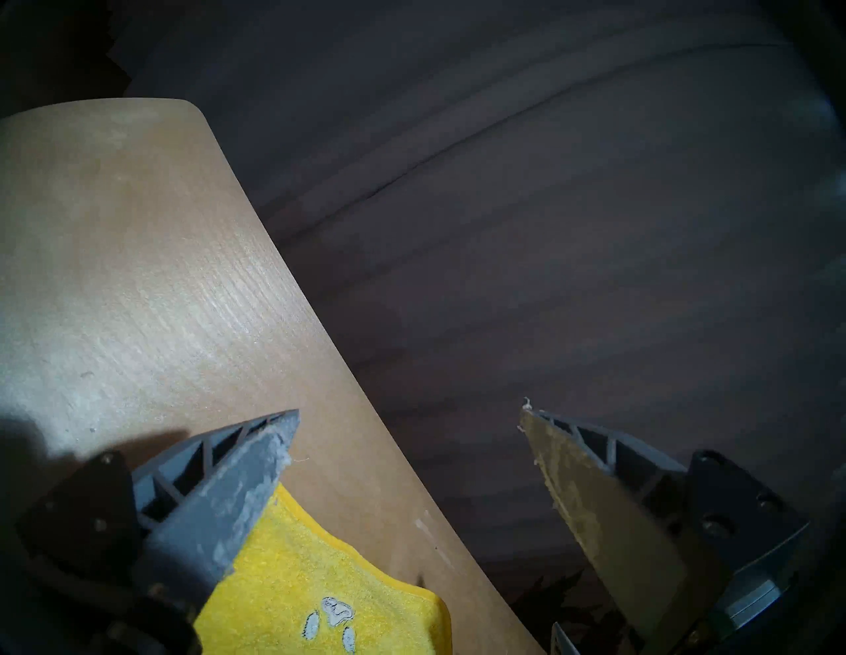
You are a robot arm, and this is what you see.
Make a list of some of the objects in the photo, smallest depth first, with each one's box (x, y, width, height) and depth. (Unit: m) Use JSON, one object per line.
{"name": "yellow cloth", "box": [195, 485, 256, 170], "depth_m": 0.182}
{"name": "dark curtain", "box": [112, 0, 734, 600], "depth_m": 0.674}

